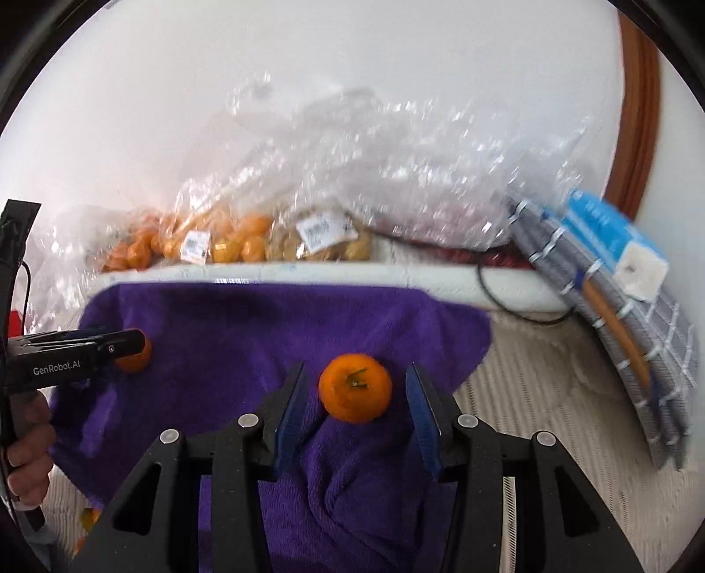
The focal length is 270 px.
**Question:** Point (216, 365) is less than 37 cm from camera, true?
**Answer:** yes

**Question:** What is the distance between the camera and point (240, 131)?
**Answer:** I'd estimate 27 cm.

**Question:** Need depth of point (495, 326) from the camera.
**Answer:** About 21 cm from the camera.

